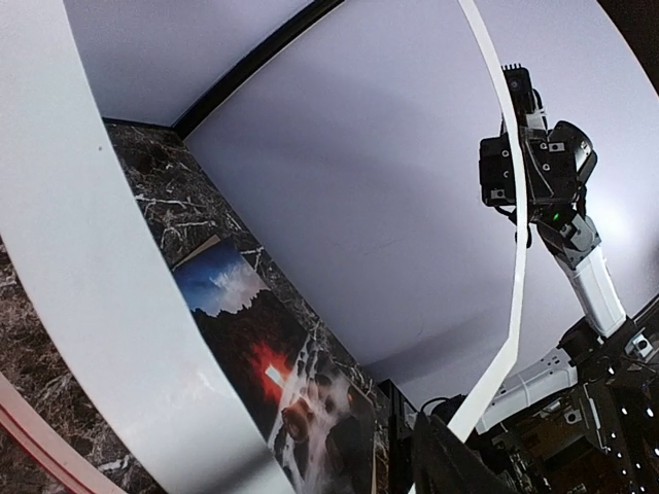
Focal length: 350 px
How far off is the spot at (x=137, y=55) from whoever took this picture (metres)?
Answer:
0.407 metres
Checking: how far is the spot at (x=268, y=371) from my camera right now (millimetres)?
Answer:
421 millimetres
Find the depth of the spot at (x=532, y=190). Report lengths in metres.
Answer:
0.275 metres
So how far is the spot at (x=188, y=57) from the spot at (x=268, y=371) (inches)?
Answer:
20.0 inches
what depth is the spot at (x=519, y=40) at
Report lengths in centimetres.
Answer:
55.8 centimetres
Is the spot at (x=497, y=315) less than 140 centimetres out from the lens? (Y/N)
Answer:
Y
